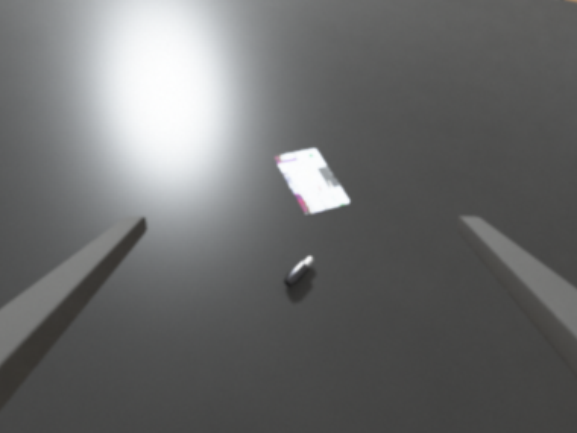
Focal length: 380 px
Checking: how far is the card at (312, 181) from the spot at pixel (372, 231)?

A straight line from the card at (312, 181) to the spot at pixel (372, 231) would be 8.6 cm long.

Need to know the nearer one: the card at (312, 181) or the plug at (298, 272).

Measured from the camera, the closer of the card at (312, 181) and the plug at (298, 272) is the plug.

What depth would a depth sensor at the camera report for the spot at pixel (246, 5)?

The spot at pixel (246, 5) lies at roughly 64.6 cm from the camera.

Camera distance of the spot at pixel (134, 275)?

Measured from the camera, the spot at pixel (134, 275) is 32.0 cm away.

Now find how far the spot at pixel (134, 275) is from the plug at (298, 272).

As the crow flies, the plug at (298, 272) to the spot at pixel (134, 275) is 13.7 cm.

